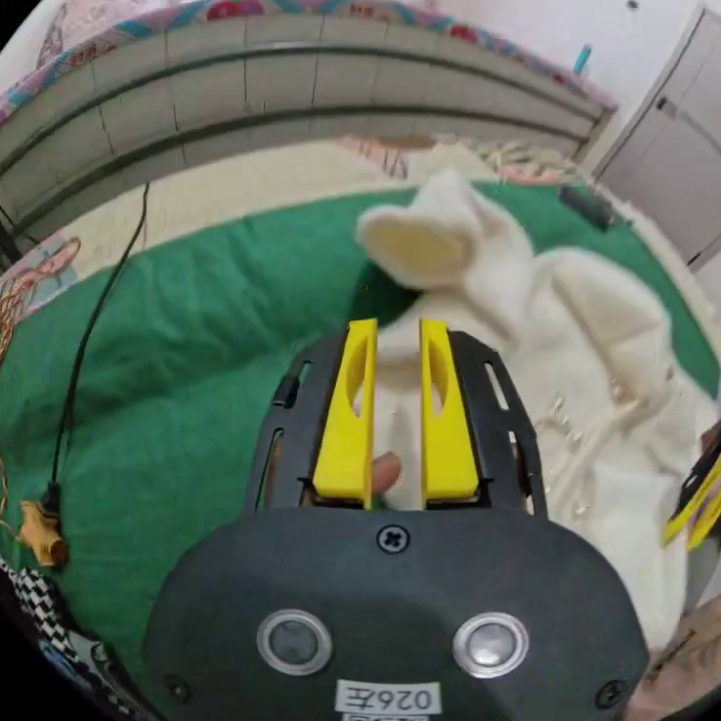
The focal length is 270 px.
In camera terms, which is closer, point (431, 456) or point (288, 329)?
point (431, 456)

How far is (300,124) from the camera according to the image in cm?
70.7

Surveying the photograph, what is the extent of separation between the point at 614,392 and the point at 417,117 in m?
1.19

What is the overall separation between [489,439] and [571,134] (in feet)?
7.94

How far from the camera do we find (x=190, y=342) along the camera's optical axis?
0.26m

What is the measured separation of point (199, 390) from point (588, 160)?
2801mm

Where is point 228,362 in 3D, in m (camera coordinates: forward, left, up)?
(0.270, 0.137, -0.005)

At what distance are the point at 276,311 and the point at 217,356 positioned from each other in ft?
0.26

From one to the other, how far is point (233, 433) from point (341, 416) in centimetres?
20.1

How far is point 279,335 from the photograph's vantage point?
0.922 ft

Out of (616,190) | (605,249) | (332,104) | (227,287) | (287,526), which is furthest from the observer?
(616,190)

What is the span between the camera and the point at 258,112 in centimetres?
61.4

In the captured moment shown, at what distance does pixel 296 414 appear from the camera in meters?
0.09

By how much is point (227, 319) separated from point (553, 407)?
36.4 centimetres

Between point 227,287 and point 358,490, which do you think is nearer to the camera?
point 358,490

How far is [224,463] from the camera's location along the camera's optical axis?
229mm

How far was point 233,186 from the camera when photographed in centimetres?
36.9

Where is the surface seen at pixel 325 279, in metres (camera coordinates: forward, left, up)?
(0.300, 0.041, 0.090)

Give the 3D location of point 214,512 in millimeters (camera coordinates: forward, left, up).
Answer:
(208, 132, -135)

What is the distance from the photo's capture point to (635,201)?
1.15 meters

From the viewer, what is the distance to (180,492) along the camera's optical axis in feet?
0.69

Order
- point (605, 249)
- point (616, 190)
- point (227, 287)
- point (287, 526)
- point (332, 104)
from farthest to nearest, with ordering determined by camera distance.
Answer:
point (616, 190), point (332, 104), point (605, 249), point (227, 287), point (287, 526)

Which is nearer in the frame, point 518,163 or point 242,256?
point 242,256
